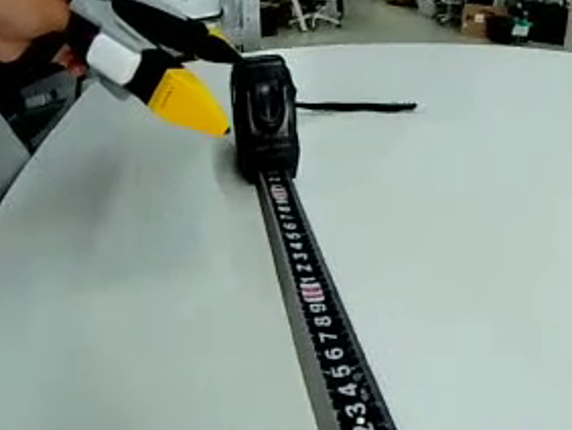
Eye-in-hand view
I need to know: is the point at (544, 319) nearer the camera than the point at (31, 118) is? -> Yes
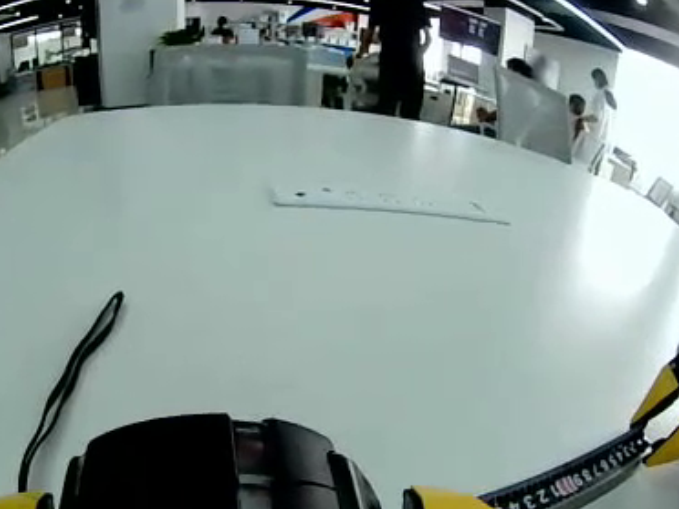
I need to know: is the point at (526, 265) nearer the camera than the point at (240, 157) is? -> Yes
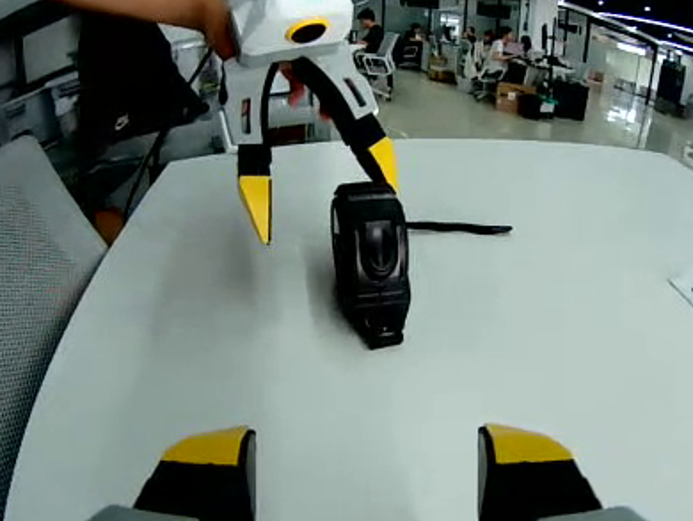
I need to know: is the point at (613, 223) nearer the camera than the point at (448, 104) is? -> Yes
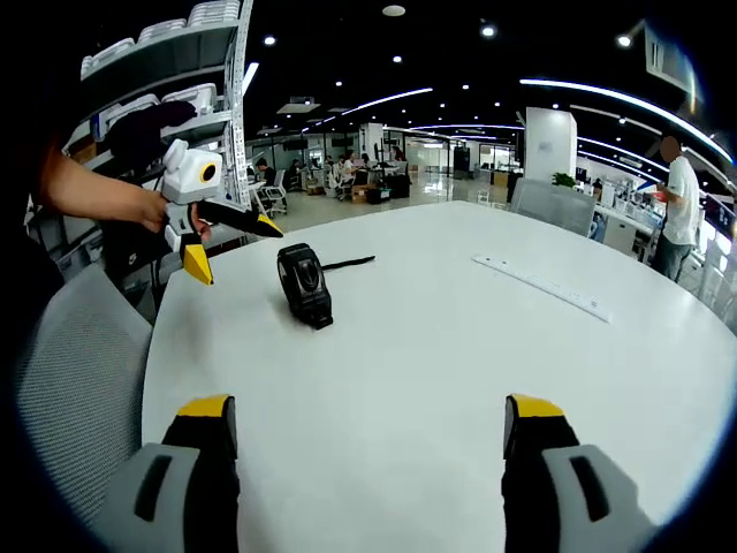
I need to know: is the point at (470, 371) nearer the camera than the point at (311, 119) is? -> Yes
